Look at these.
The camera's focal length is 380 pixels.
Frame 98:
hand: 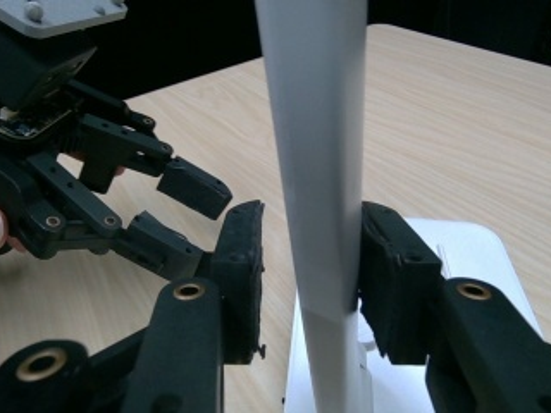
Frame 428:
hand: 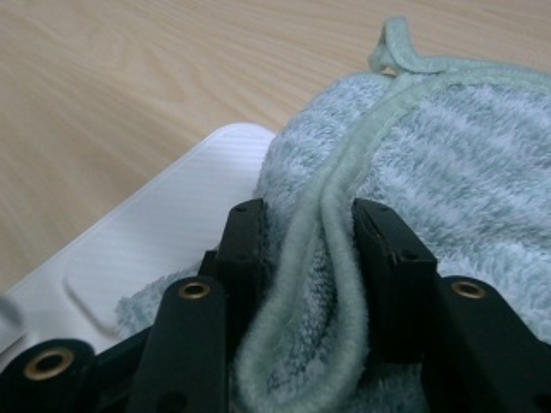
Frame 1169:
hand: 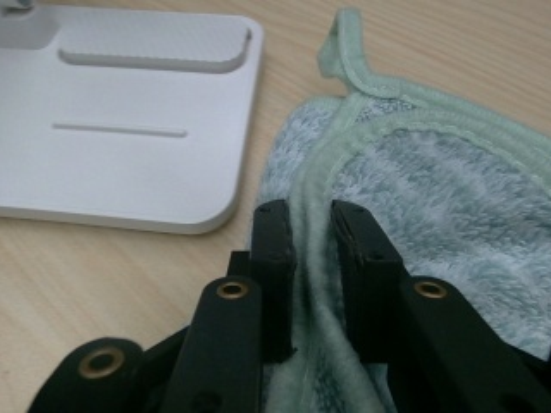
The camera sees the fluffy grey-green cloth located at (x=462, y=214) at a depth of 8.9 centimeters.
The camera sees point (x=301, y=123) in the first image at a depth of 5.6 centimeters.
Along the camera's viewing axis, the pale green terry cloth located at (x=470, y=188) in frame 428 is 11.3 centimeters out.
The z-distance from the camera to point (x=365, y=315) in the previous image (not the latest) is 8.0 centimeters.
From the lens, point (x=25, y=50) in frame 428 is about 25.4 centimeters away.
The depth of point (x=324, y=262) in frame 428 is 9.1 centimeters.
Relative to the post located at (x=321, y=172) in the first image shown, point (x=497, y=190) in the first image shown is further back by 22.1 centimeters.
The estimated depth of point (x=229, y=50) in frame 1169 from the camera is 17.5 centimeters.
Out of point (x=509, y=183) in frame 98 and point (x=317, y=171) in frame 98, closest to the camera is point (x=317, y=171) in frame 98.
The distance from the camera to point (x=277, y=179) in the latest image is 10.5 centimeters.
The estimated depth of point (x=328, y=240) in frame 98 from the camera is 7.0 centimeters.
